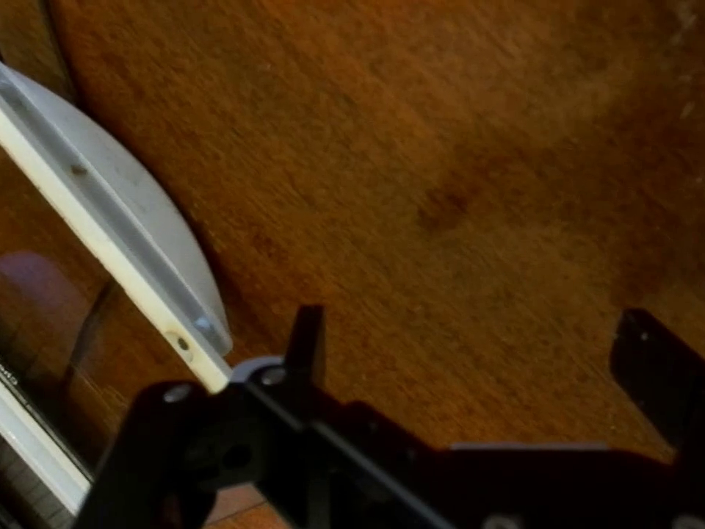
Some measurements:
Comparing how far the point at (383, 386) and the point at (430, 141) are from the camera, the farther is the point at (383, 386).
The point at (314, 422) sits 9 cm from the camera.
The camera depth at the point at (463, 109) is 17 cm.
